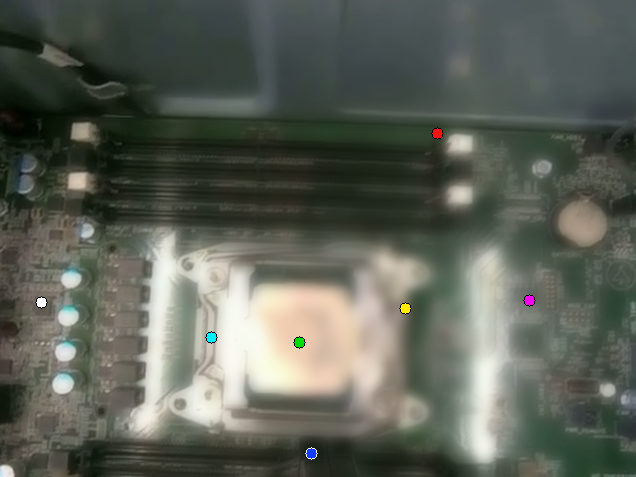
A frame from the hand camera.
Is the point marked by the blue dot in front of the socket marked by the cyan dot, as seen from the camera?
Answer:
yes
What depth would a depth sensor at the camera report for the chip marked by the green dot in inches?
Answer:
7.7 in
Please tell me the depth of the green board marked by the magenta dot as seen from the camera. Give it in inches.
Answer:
8.2 in
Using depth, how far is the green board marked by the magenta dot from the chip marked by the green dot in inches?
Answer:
3.8 in
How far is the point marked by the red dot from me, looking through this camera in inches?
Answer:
8.5 in
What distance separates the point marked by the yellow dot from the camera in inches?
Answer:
7.9 in
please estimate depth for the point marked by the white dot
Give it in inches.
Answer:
7.8 in
